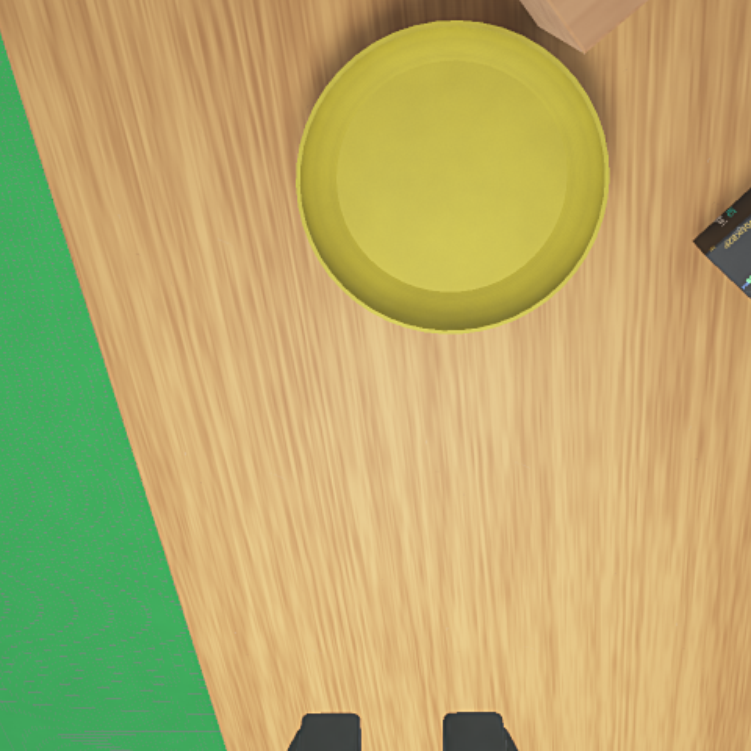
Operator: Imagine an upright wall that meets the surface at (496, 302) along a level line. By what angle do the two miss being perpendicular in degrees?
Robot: 40
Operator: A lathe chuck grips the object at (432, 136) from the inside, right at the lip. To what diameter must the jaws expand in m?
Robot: 0.148
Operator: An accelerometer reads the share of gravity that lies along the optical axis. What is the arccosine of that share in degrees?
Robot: 28
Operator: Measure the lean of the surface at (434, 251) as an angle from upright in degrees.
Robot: 90
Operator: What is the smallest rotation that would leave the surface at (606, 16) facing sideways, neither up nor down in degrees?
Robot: 90
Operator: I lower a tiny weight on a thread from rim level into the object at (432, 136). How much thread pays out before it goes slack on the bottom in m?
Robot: 0.016
